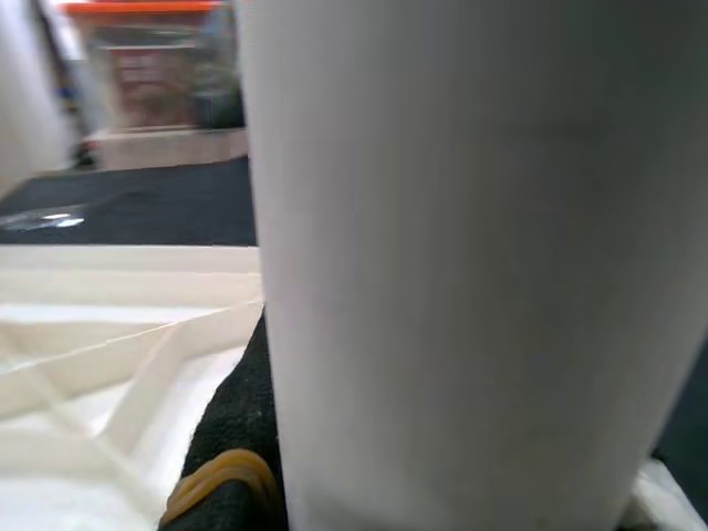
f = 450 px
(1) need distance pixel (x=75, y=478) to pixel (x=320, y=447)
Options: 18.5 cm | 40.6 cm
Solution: 18.5 cm
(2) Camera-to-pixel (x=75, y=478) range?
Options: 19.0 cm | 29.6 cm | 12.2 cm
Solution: 19.0 cm
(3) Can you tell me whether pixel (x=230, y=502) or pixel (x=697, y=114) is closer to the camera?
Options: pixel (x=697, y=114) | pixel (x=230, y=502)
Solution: pixel (x=697, y=114)
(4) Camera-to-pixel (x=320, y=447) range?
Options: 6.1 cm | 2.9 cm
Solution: 6.1 cm
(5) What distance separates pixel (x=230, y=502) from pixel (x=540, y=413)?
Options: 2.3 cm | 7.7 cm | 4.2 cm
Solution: 4.2 cm
